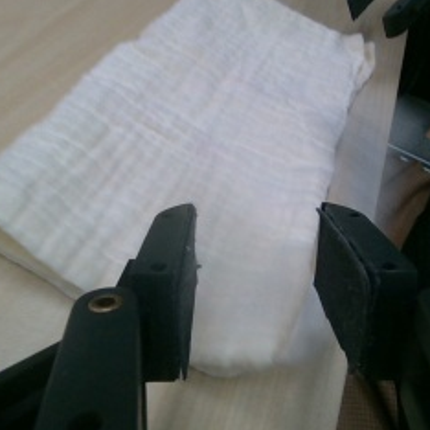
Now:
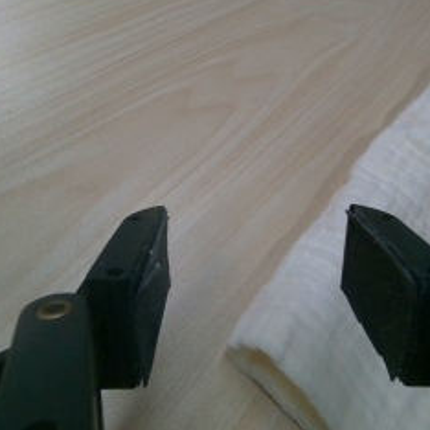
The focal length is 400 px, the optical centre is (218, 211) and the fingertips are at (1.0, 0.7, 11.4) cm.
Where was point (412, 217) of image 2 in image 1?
[132, 102]
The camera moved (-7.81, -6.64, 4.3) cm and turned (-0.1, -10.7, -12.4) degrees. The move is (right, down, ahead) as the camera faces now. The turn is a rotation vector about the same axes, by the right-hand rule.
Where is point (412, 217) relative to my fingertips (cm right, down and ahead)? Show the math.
Same point in image 1: (132, 102)
Lens distortion: small
Corrected for the turn = (132, 102) rotated by (0.1, 10.7, 12.4) degrees = (232, 95)
Disparity in x = 232 − 412 = -180 px
Pixels from centre = 232 − 218 = 14 px
Depth = (focal length × move right − pixels from centre × move ahead) ÷ disparity = (400 × (-7.81) − 14 × 4.3) ÷ (-180) = (-3124 − 60.2) ÷ (-180) = -3184.2 ÷ (-180) = 17.7 cm
Right of the camera = (x − centre x) × depth ÷ focal length = (412 − 218) × 17.7 ÷ 400 = 8.6 cm
Down from the camera = (y − centre y) × depth ÷ focal length = (217 − 211) × 17.7 ÷ 400 = 0.3 cm
From the fingertips = (right, down, depth) − fingertips = (8.6, 0.3, 17.7) − (1.0, 0.7, 11.4) = (7.6, -0.4, 6.3) cm
Between the fingers? no
